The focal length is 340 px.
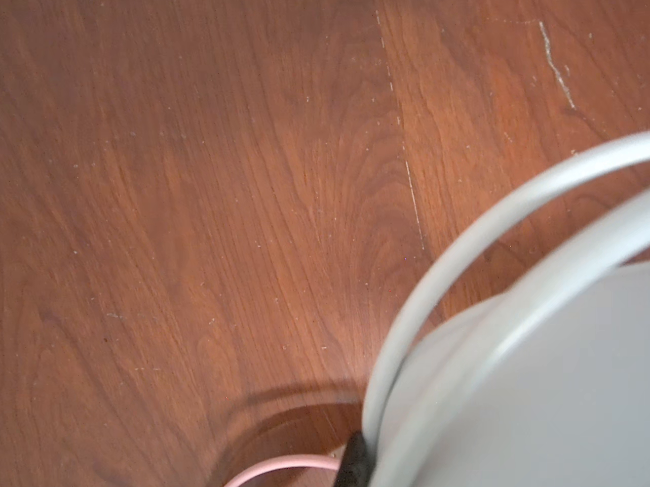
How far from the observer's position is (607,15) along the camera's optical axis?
182mm

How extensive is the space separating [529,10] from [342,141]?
13.3cm

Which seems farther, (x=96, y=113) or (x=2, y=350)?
(x=2, y=350)

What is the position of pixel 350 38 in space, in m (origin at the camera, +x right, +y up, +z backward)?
(0.017, 0.114, -0.207)

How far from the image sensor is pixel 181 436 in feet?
0.813

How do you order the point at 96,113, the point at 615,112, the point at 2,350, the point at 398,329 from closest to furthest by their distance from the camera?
1. the point at 398,329
2. the point at 615,112
3. the point at 96,113
4. the point at 2,350

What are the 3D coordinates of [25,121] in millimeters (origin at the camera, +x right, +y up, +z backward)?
(-179, 69, -240)

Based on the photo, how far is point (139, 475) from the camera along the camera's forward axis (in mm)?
255

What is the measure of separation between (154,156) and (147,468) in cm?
19.7

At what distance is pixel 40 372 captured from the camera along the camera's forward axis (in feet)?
0.843

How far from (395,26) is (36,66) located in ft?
0.709

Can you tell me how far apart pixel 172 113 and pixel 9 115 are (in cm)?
9.9

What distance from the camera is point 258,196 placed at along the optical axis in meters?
0.224

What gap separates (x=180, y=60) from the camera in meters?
0.223

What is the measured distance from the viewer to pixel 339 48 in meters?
0.208

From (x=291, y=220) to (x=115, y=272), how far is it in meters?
0.117

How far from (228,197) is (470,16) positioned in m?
0.180

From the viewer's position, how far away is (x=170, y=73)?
0.736 ft

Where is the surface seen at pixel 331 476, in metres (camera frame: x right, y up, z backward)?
(0.006, -0.151, -0.236)

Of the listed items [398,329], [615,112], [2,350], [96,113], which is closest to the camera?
[398,329]

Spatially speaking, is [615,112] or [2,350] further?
[2,350]

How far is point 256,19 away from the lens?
214 millimetres

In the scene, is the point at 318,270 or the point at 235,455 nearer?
the point at 318,270
